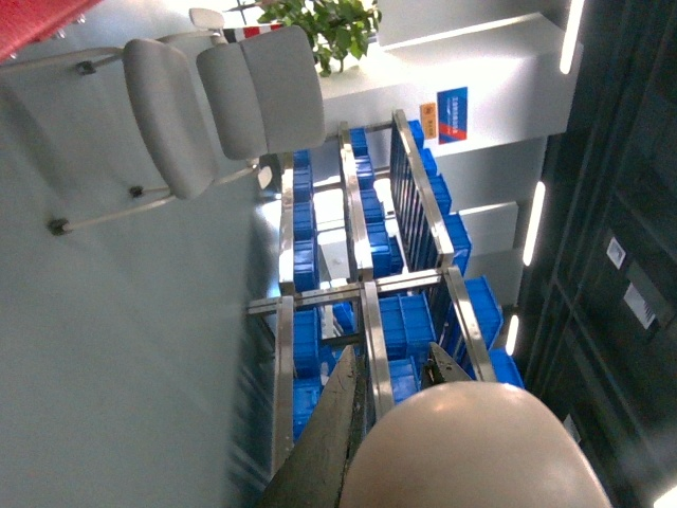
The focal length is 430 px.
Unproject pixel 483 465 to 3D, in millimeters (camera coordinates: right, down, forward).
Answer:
(21, 31, 66)

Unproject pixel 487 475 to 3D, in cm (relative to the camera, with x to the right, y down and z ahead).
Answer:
(2.1, 3.2, 6.5)

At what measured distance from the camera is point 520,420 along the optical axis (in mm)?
70

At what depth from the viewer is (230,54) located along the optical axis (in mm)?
1459

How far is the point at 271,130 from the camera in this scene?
1609 mm

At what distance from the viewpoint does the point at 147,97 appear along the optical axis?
1.109 metres

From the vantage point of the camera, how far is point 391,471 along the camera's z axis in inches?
2.72

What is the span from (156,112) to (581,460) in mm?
1279

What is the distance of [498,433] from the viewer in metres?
0.069

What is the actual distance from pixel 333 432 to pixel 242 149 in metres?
1.650

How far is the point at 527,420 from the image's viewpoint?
0.070 meters

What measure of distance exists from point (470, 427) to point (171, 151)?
1286 mm

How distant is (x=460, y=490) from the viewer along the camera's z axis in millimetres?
65

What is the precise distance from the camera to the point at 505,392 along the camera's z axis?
75 millimetres

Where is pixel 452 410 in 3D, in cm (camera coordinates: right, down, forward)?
(1.8, 2.5, 7.3)

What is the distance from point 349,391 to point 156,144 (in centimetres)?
124.8

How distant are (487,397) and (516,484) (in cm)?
1.4
